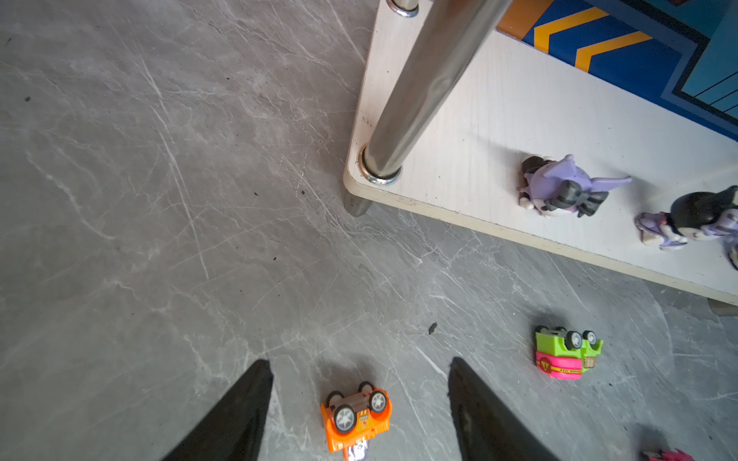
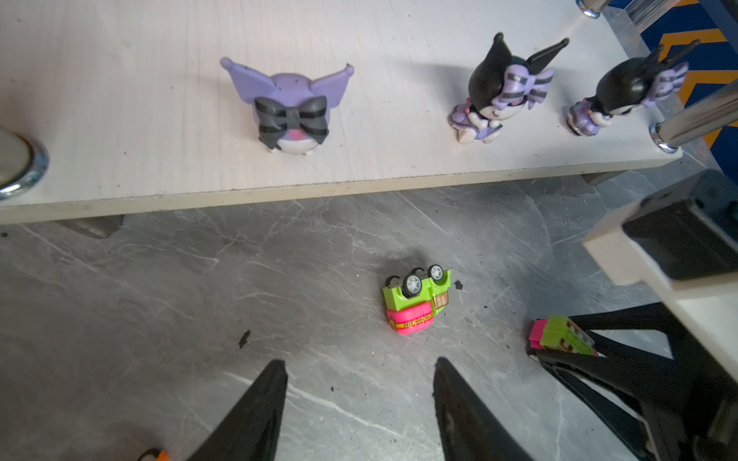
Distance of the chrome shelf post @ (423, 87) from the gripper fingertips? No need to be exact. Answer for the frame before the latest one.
109 mm.
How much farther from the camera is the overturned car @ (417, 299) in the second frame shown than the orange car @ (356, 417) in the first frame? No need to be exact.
25 mm.
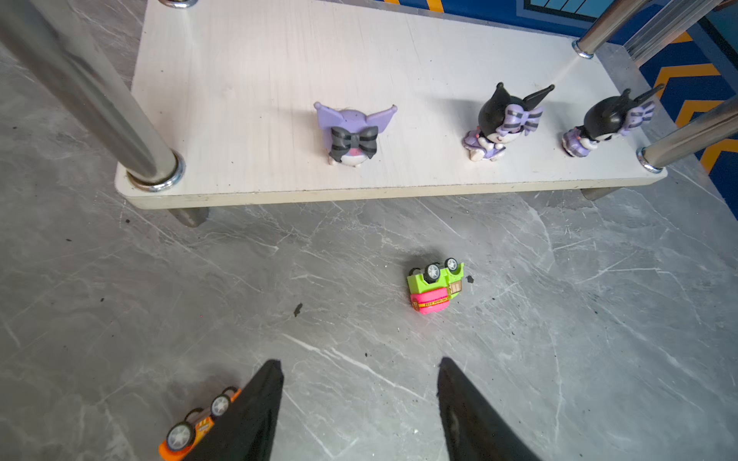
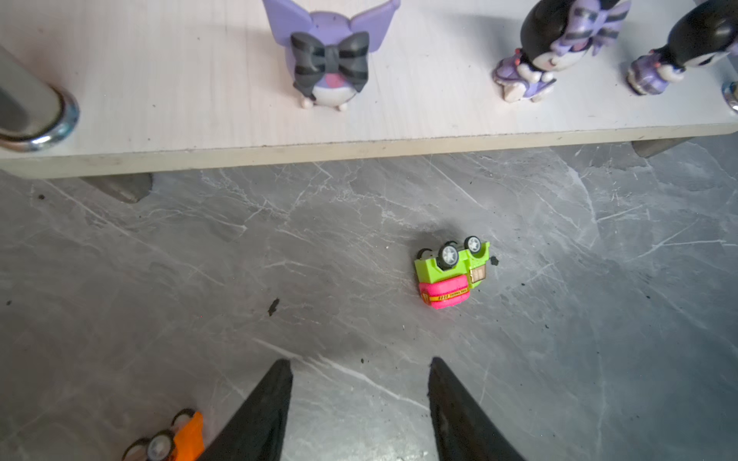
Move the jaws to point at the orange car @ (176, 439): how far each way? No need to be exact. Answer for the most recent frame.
Left: 83 mm, down: 47 mm.
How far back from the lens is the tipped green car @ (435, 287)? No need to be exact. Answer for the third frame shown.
221 mm.
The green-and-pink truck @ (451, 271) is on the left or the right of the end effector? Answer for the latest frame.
Right.
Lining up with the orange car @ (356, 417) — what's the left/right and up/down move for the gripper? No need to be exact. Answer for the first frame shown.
Left: 1 mm, down: 79 mm.
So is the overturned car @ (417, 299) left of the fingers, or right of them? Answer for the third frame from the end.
Right.
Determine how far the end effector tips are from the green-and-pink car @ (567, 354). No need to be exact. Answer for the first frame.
218 mm.
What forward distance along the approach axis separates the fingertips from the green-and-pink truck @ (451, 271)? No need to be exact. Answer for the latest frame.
77 mm.
